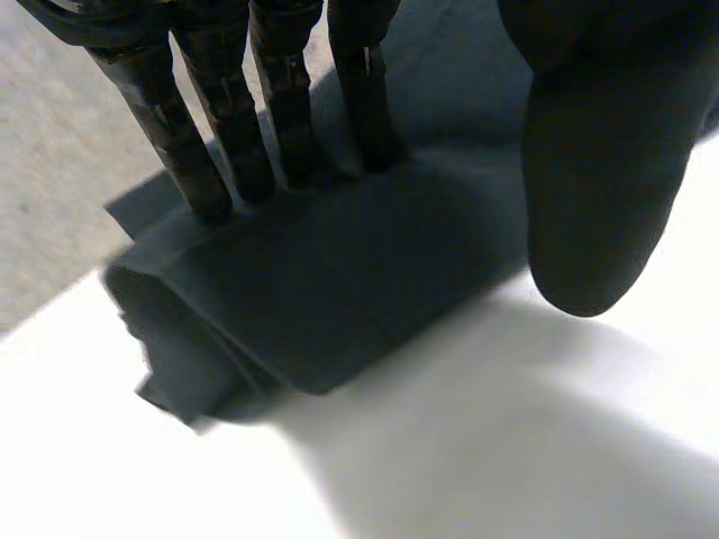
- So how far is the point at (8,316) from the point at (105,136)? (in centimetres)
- About 24.3 centimetres.
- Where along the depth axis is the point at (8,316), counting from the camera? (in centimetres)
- About 51.9 centimetres.
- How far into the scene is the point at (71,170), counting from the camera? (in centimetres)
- About 52.0 centimetres.
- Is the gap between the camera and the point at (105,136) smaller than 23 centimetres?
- No.
